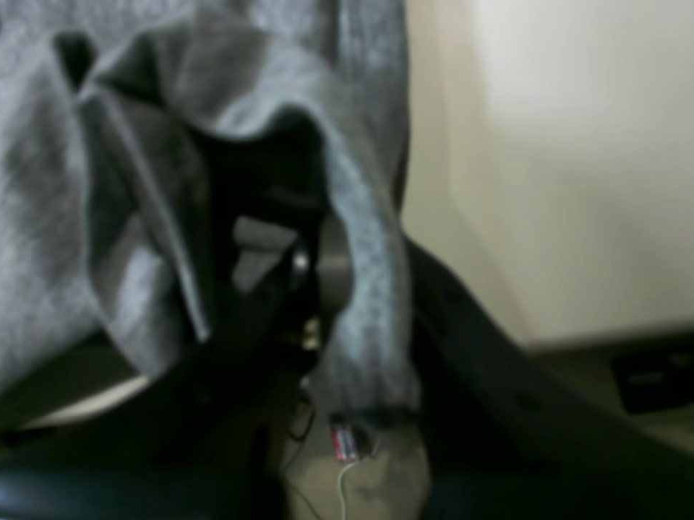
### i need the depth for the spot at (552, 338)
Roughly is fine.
about 12 centimeters

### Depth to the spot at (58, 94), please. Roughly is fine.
about 13 centimeters

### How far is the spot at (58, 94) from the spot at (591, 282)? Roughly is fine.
about 18 centimeters

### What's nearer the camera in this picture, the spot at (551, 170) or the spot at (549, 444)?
the spot at (549, 444)

